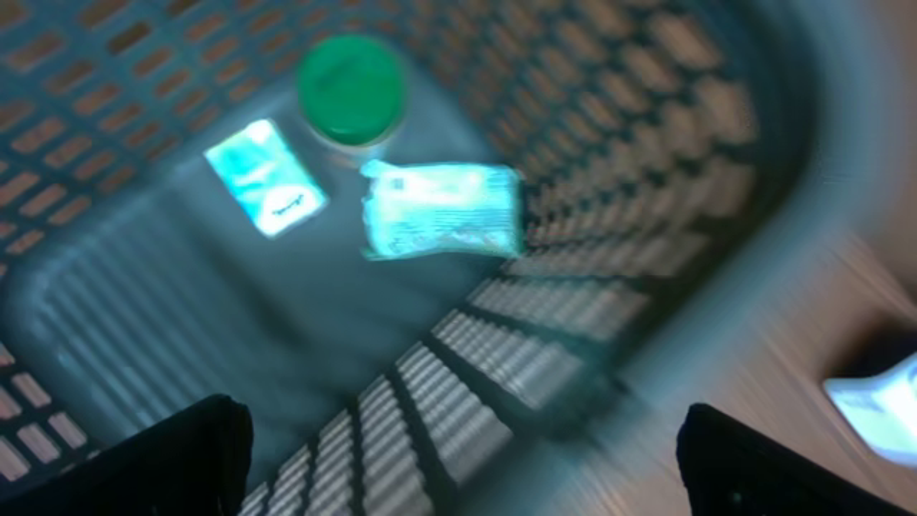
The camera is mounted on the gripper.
> The green-lidded jar at column 351, row 76 is the target. How far do I shift sideways and vertically to align? Round it.
Aligning the claw with the green-lidded jar at column 351, row 76 in the gripper frame takes 3 inches to the left and 2 inches up.
> How much further along its pointing direction must the tool tip go to reach the level of the green-lidded jar at column 351, row 76? Round it.
Along the gripper's pointing direction, the green-lidded jar at column 351, row 76 lies ahead of the fingertips by 10 inches.
> Would you need to slide right to line up with the pale green packet at column 440, row 208?
no
